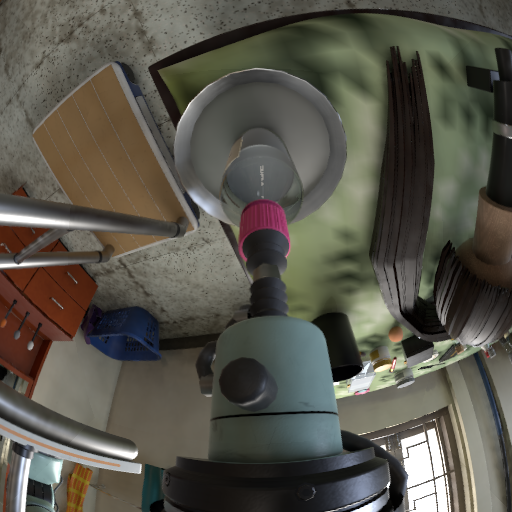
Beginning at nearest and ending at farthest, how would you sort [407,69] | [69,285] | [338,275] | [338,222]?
[407,69], [338,222], [338,275], [69,285]

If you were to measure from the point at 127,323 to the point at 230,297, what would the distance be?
71.4cm

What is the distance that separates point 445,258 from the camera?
11.55 inches

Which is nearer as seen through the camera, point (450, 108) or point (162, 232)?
point (450, 108)

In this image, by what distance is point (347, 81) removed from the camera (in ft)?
0.642

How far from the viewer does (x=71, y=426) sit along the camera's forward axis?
0.769ft

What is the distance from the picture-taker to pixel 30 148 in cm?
72.2

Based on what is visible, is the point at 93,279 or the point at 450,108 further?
the point at 93,279

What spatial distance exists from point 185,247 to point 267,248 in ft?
3.640

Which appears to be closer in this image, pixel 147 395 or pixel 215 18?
pixel 215 18

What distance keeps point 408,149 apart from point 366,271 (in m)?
0.224

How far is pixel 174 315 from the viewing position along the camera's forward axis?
1.570m

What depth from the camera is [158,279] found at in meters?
1.323

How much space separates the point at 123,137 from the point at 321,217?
2.382ft

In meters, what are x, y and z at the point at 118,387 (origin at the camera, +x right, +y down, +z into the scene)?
(-1.147, 1.097, 1.554)

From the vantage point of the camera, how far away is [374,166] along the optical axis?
0.853ft

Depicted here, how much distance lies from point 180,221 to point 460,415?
5.491 ft

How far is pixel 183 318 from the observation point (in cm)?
159.1

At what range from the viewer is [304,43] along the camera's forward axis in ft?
0.570

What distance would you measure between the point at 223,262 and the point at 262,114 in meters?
1.040

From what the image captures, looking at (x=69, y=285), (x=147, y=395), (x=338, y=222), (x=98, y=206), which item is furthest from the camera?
(x=147, y=395)

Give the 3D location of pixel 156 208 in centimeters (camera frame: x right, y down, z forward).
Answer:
(-38.1, -18.2, 85.0)

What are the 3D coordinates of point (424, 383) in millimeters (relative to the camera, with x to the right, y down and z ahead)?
(948, 717, 974)
